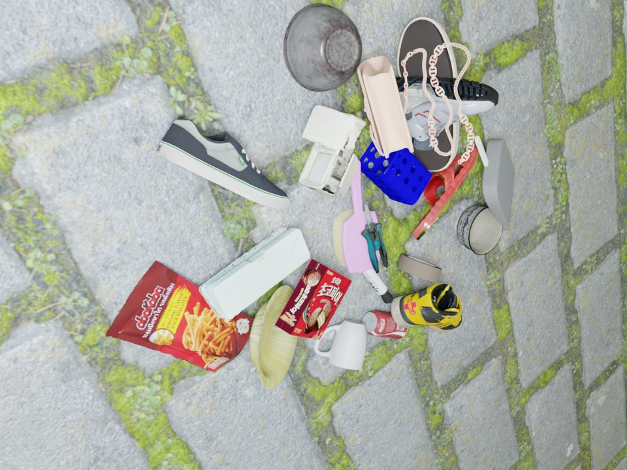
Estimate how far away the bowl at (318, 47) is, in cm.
100.7
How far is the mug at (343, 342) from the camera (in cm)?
122.0
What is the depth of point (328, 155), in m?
0.964
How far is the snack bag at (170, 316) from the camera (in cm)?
100.0
